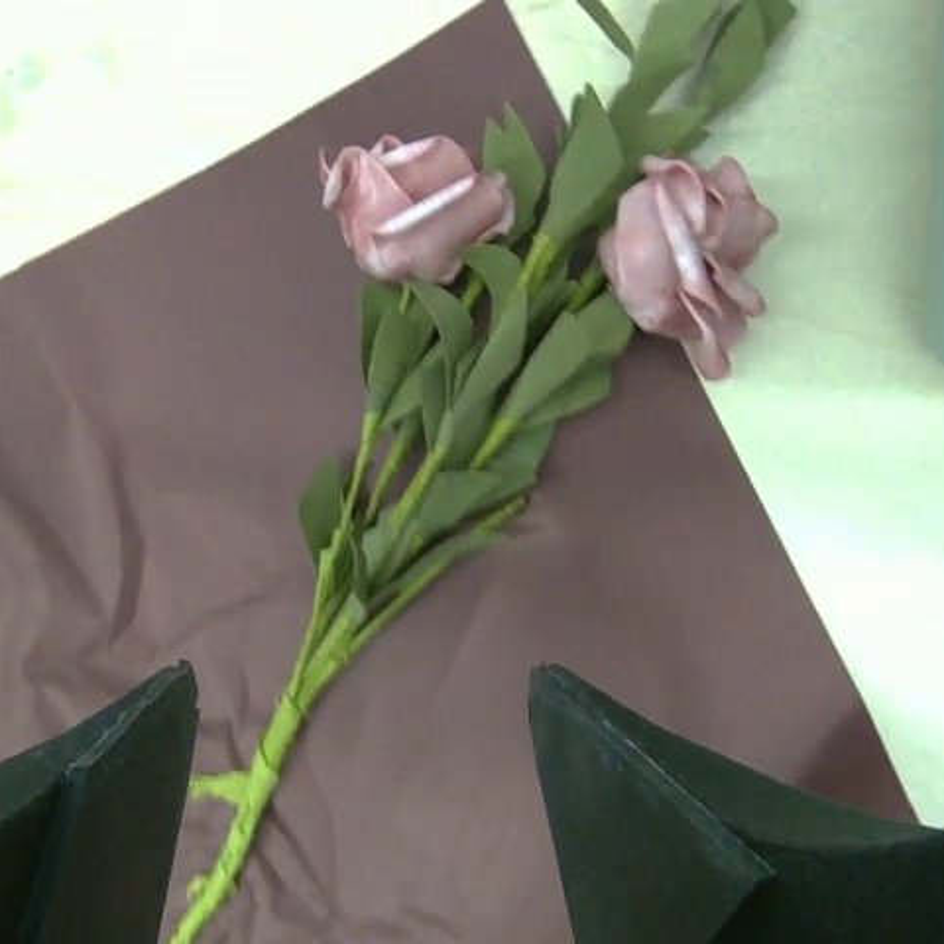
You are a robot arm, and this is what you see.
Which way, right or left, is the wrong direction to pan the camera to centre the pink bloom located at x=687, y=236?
left
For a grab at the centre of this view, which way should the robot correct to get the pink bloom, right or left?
right
